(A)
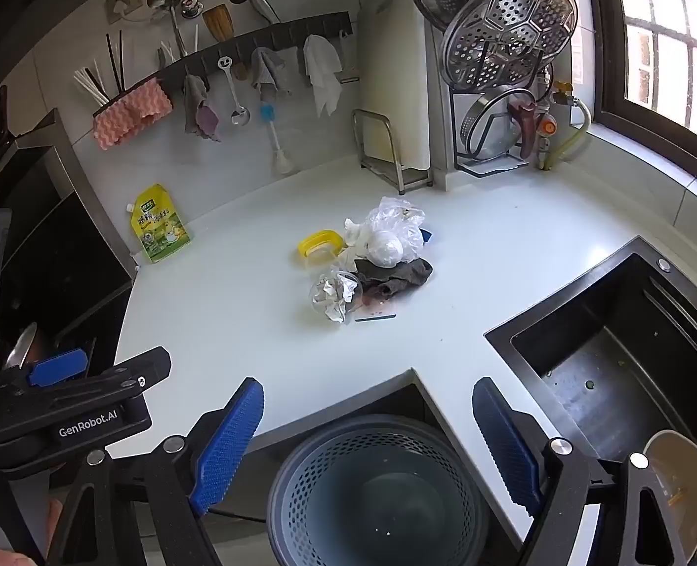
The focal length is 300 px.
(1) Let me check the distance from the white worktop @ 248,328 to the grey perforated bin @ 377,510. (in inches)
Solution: 16.0
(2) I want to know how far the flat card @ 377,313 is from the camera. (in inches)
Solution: 15.4
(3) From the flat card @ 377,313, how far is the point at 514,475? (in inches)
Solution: 12.9
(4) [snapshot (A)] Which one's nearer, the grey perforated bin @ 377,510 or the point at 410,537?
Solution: point at 410,537
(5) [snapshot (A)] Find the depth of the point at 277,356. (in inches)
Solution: 14.9
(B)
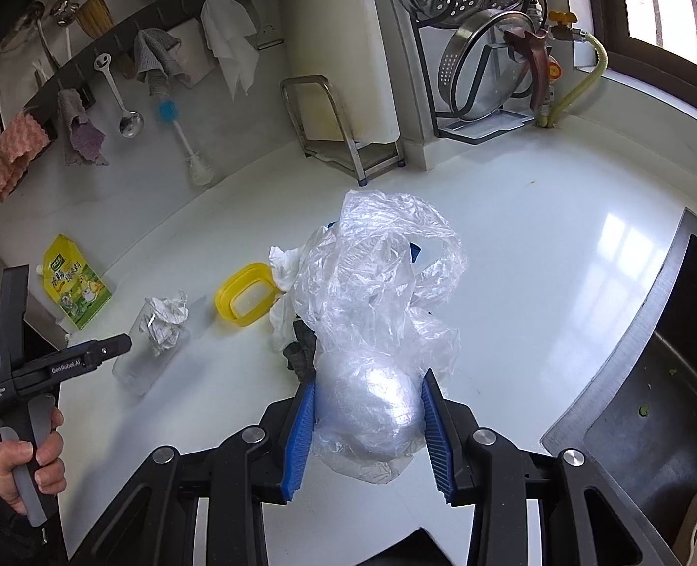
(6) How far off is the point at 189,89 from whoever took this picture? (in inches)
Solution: 15.4
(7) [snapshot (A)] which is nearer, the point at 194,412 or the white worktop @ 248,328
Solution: point at 194,412
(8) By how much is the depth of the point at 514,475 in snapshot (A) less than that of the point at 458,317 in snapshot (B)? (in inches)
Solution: 6.7
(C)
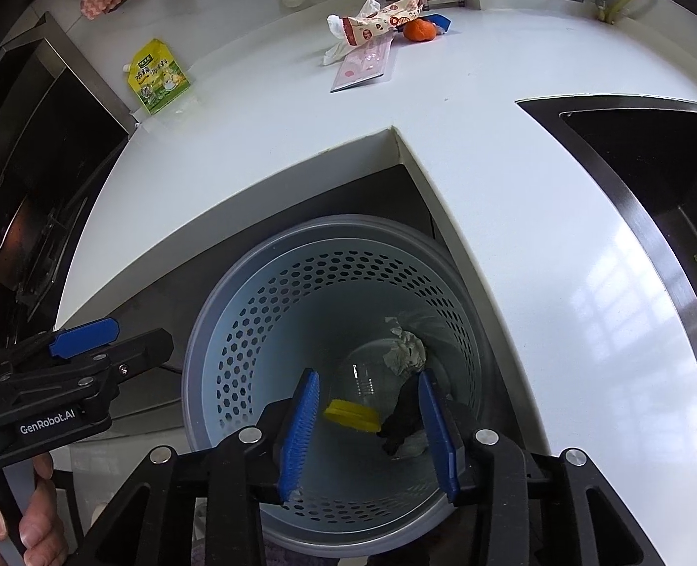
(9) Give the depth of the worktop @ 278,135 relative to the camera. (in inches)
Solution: 9.1
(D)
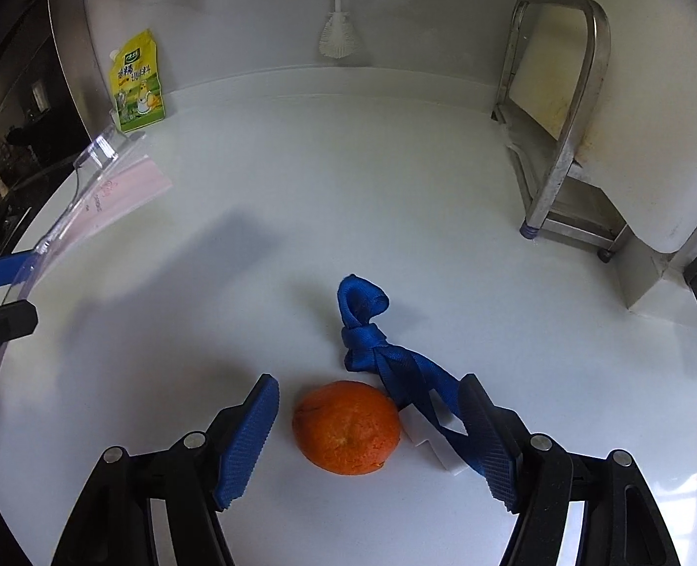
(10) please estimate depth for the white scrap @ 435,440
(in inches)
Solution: 4.3
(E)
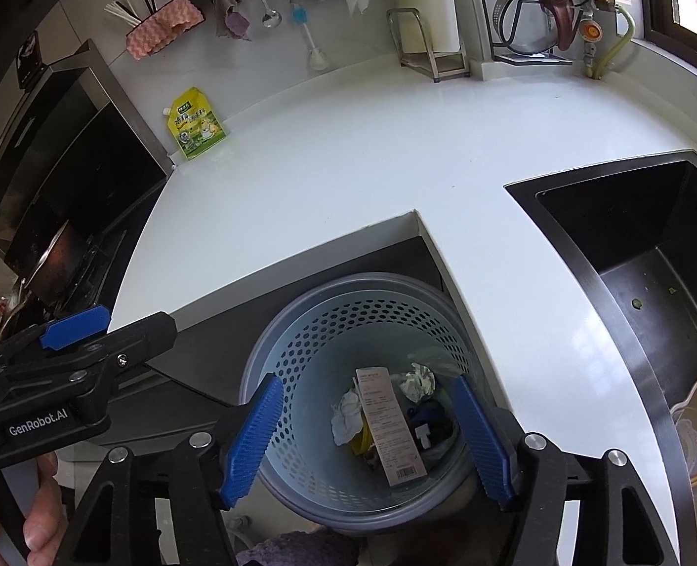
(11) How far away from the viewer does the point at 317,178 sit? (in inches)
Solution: 14.8
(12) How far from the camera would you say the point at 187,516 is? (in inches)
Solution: 1.8
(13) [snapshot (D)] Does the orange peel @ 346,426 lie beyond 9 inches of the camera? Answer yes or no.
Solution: no
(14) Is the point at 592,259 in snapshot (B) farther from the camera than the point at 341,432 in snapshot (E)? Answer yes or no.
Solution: no
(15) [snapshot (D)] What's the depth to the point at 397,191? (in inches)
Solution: 8.2
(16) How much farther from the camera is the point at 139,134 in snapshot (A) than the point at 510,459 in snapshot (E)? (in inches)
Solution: 18.1
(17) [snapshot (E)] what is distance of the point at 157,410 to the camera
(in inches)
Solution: 23.6
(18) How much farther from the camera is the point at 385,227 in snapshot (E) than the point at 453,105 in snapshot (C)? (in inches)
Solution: 4.4
